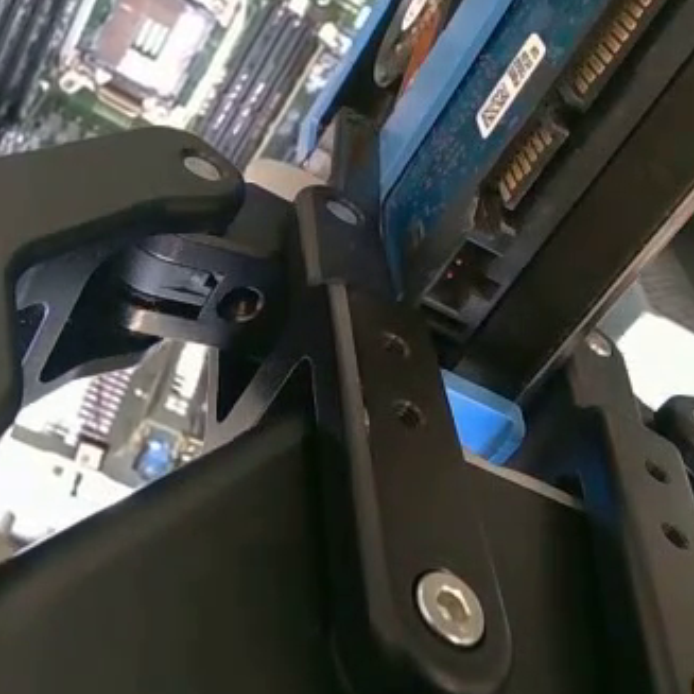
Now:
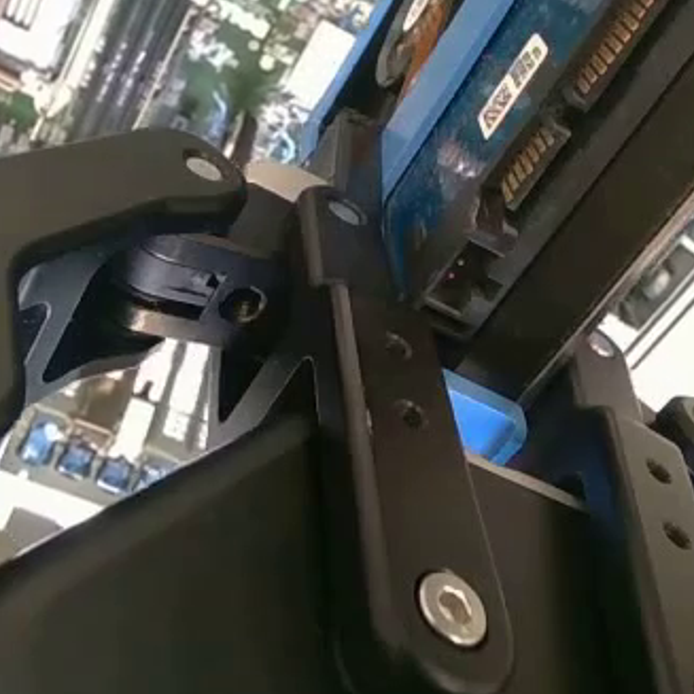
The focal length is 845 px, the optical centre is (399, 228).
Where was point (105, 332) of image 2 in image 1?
on the gripper
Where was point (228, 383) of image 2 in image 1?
on the gripper
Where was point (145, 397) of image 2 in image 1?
hidden
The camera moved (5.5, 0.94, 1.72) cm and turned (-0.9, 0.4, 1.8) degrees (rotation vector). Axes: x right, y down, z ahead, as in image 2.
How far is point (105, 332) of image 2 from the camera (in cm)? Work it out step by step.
In image 1: it moves with the camera, so can't triangulate
Estimated depth ~ 10.4 cm
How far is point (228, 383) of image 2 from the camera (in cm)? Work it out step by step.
In image 1: it moves with the camera, so can't triangulate
Estimated depth ~ 11.0 cm
